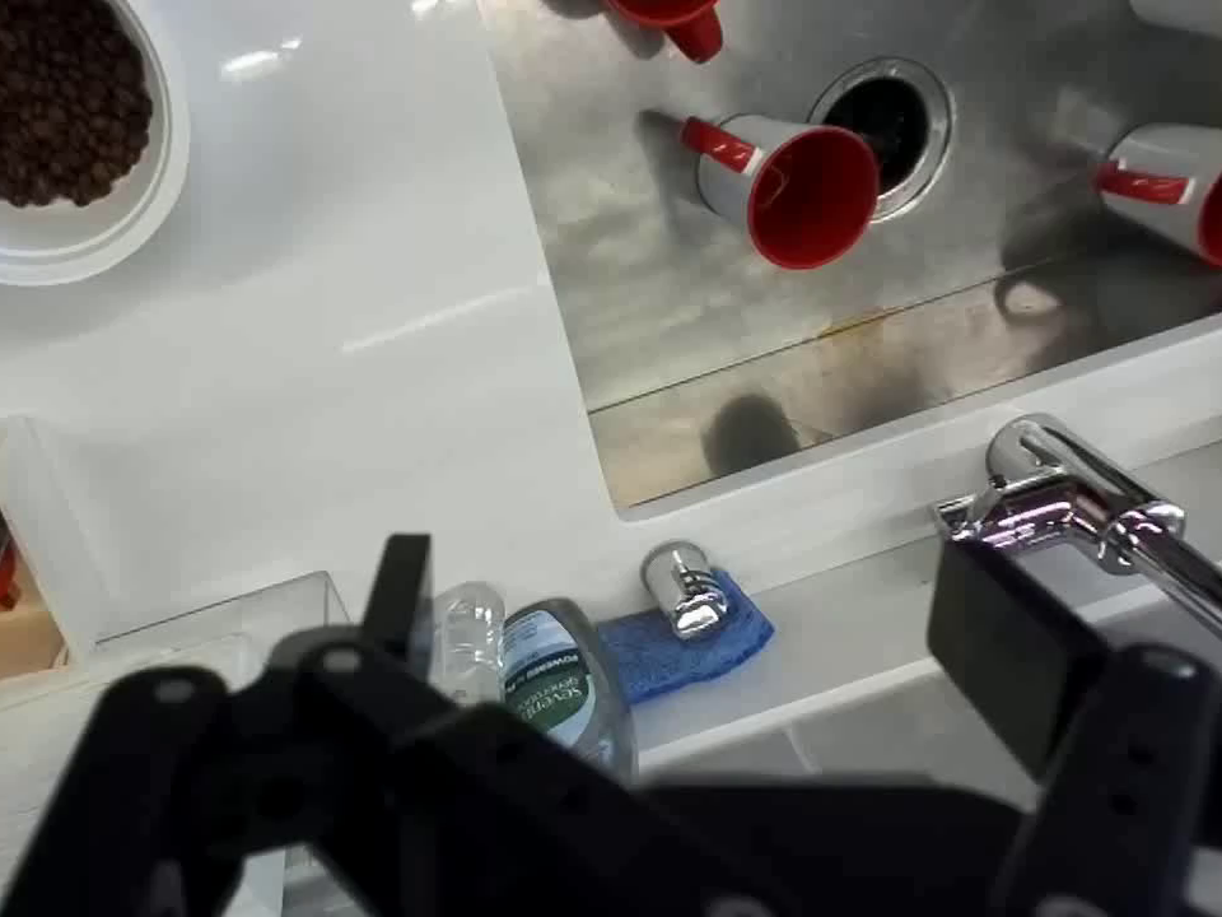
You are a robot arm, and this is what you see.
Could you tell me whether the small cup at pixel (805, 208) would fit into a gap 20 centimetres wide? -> Yes
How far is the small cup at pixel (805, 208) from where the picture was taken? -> 52.9 centimetres
